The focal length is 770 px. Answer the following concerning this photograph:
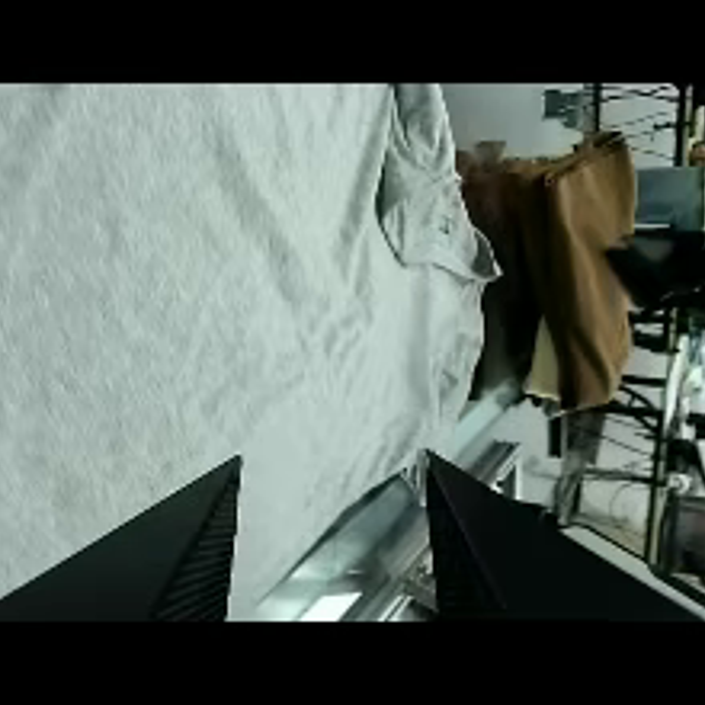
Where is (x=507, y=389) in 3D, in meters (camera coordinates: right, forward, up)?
(0.193, 0.964, -0.046)

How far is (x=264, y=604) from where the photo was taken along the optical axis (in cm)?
50.7

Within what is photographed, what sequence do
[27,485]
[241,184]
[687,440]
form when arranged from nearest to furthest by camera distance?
1. [27,485]
2. [241,184]
3. [687,440]

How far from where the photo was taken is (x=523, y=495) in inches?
43.39

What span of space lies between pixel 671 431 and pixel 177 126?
99.35 inches

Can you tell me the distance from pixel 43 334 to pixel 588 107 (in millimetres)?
1008

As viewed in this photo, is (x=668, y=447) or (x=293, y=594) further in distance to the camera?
(x=668, y=447)

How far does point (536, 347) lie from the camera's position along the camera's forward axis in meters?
0.97

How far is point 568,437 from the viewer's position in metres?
1.31

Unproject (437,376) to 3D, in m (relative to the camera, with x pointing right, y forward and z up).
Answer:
(0.080, 0.728, -0.023)

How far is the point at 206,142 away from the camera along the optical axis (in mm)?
419

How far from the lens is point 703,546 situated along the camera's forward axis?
115.56 inches

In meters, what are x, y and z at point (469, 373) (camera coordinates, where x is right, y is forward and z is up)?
(0.120, 0.793, -0.021)

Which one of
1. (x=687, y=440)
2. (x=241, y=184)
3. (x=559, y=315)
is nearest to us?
(x=241, y=184)

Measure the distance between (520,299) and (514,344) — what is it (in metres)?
0.06

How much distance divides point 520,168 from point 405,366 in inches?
13.70

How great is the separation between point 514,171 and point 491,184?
6.5 centimetres

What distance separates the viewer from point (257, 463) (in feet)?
1.58

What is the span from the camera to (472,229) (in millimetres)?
774

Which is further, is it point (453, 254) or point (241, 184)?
point (453, 254)

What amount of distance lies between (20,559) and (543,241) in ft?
2.33

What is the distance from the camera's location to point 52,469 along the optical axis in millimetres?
340
